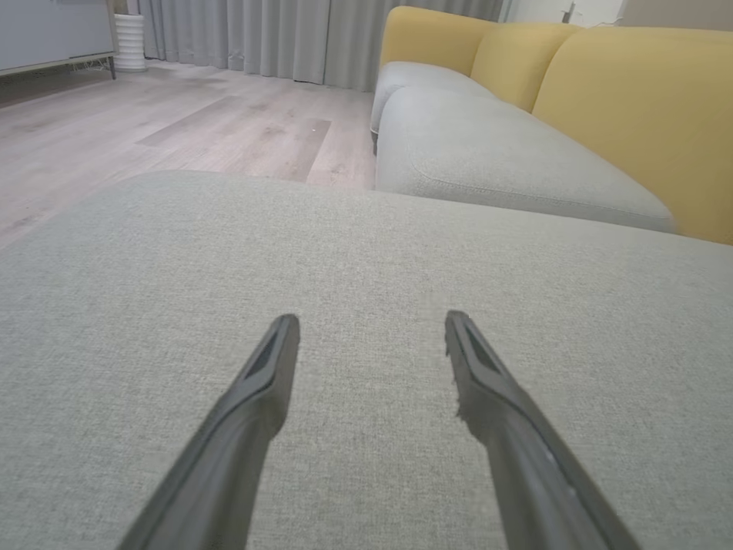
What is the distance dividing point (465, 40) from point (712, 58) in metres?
2.14

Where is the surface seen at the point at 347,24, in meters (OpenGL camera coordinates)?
(-0.166, 2.214, -3.364)

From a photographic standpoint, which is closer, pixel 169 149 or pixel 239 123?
pixel 169 149

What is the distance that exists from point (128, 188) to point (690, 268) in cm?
61.3

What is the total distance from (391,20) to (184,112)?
5.223 feet

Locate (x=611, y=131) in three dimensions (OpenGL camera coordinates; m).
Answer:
(0.682, 0.400, -1.035)

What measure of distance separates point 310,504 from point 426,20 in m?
3.07

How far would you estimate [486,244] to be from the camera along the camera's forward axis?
36.8 centimetres

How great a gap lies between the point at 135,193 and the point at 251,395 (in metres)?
0.40

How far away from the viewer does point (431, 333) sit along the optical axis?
0.827ft

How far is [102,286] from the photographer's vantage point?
0.26 metres

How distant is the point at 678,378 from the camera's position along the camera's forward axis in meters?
0.25

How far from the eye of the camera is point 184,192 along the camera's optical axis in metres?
0.41

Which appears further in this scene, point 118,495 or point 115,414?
point 115,414

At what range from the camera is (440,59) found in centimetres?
266.4

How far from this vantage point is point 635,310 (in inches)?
11.89

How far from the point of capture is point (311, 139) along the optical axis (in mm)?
2001

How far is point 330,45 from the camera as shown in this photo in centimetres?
345.2

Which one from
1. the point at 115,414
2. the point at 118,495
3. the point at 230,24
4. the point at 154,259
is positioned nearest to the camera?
the point at 118,495

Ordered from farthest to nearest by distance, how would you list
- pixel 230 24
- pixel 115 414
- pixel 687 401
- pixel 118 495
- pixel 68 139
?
pixel 230 24 → pixel 68 139 → pixel 687 401 → pixel 115 414 → pixel 118 495

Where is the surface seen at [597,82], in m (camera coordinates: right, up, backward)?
(0.715, 0.600, -1.158)

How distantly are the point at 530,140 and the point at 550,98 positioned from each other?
2.313 feet
